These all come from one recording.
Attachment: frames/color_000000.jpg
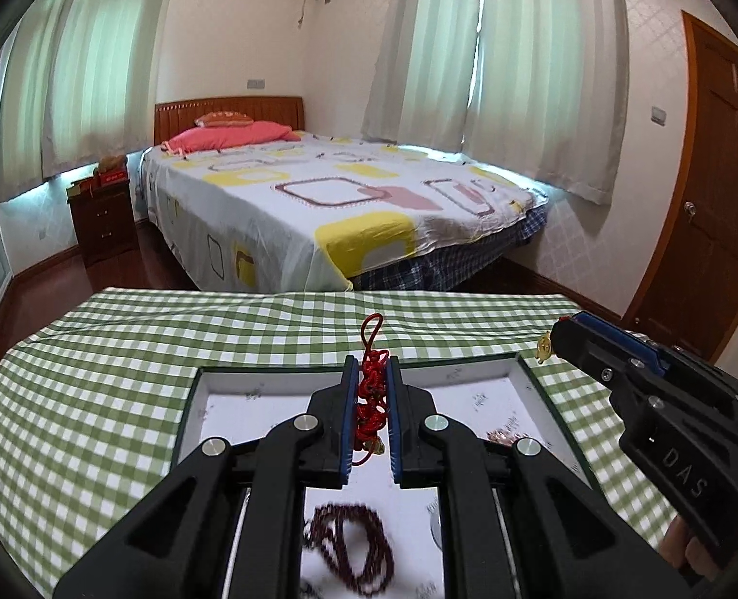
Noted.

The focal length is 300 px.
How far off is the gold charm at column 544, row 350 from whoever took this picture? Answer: 0.4ft
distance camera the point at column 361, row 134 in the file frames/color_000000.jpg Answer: 6.6ft
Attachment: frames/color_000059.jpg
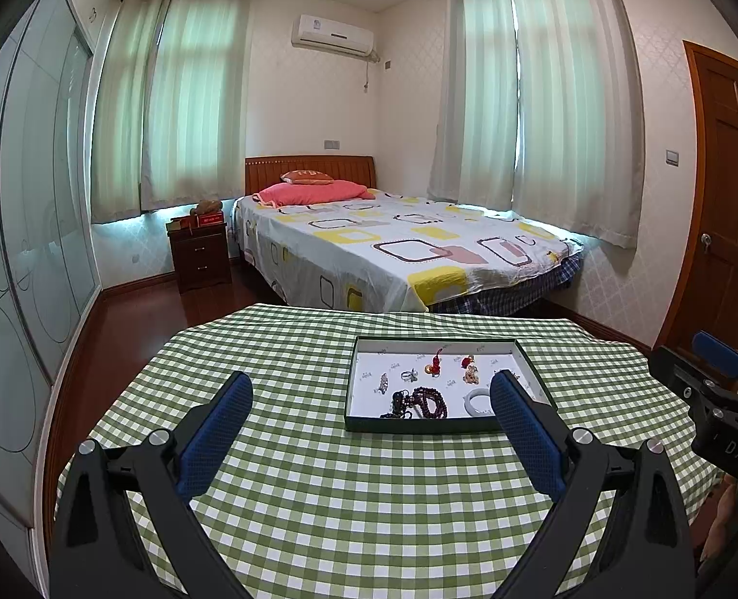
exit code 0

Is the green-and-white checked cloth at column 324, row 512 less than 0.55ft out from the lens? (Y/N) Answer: N
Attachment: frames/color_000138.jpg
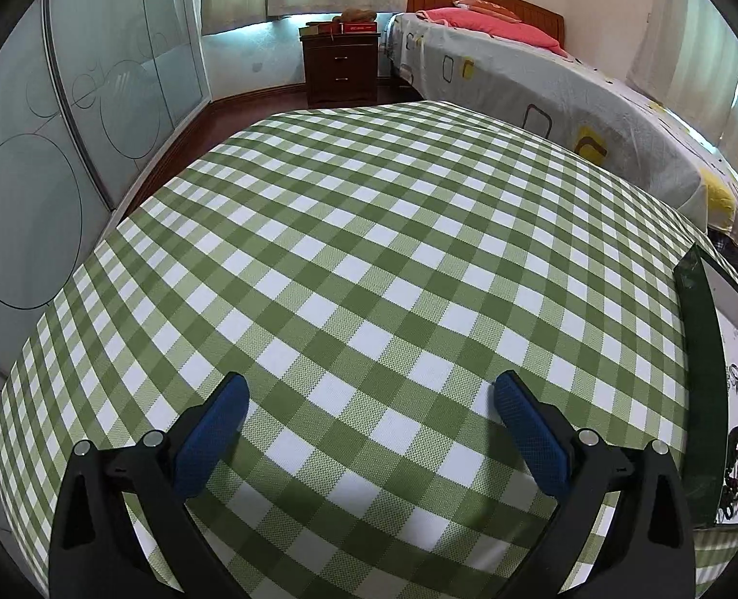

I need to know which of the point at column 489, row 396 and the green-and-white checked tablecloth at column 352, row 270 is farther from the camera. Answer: the green-and-white checked tablecloth at column 352, row 270
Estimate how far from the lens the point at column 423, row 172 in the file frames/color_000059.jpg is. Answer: 8.0ft
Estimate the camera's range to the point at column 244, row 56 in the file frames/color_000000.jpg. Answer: 5.5ft
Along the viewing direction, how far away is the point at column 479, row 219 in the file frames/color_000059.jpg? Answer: 5.7ft
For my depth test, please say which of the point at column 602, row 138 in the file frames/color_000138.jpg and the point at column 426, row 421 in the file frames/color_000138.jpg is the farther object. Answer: the point at column 602, row 138 in the file frames/color_000138.jpg
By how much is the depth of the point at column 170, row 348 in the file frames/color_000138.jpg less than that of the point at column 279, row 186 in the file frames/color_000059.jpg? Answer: 6.8ft
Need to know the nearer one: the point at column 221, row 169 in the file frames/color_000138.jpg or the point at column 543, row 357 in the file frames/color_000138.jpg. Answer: the point at column 543, row 357 in the file frames/color_000138.jpg
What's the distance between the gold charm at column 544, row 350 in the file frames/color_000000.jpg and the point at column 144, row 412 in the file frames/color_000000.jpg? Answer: 1.1ft
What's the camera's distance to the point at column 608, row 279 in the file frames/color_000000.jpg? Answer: 4.1ft
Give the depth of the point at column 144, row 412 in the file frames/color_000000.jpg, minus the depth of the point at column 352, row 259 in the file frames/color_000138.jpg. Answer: 0.2ft
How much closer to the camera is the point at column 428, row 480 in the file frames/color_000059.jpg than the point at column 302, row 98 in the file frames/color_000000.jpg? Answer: 6.4ft
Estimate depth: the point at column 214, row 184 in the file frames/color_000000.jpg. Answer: 2.1ft
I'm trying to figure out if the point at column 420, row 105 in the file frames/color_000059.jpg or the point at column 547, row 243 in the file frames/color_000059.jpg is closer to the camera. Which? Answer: the point at column 547, row 243 in the file frames/color_000059.jpg
